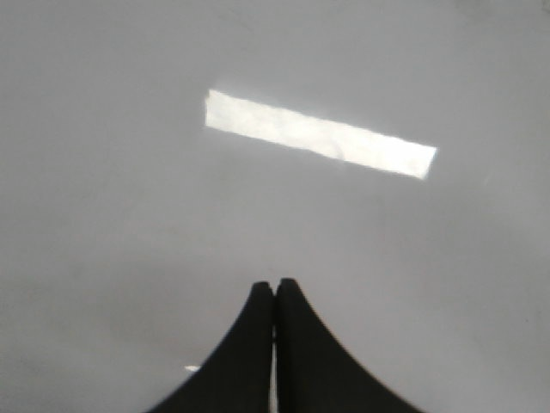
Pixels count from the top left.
distance from camera to pixel <117, 274>: 7 in
camera range to pixel <17, 188>: 8 in
pixel <124, 181> → pixel <17, 188> length: 2 in
estimated depth of pixel <375, 229>: 8 in
pixel <33, 181> depth estimate: 8 in
viewer distance to pixel <124, 181>: 8 in
